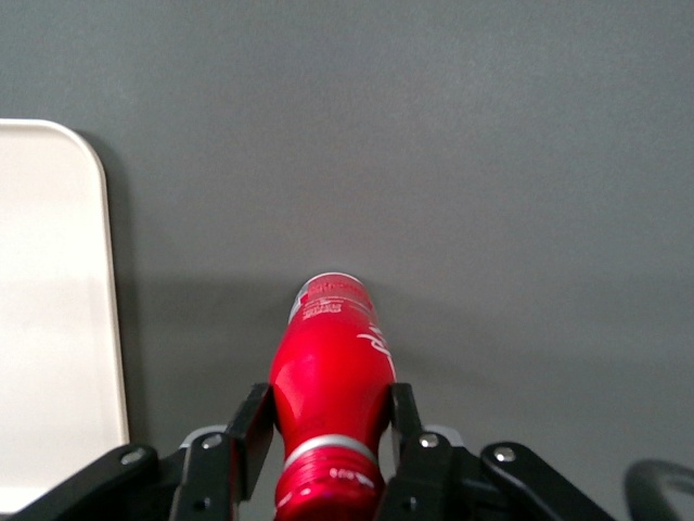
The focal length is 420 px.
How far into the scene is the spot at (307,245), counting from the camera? Close to 26.8 cm.
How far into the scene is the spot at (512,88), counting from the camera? Close to 25.1 cm.
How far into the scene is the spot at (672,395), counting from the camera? Close to 28.5 cm.
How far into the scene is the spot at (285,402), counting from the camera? Close to 13.7 cm.
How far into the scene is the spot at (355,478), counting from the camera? Close to 10.6 cm.
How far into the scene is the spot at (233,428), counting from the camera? Close to 12.0 cm.
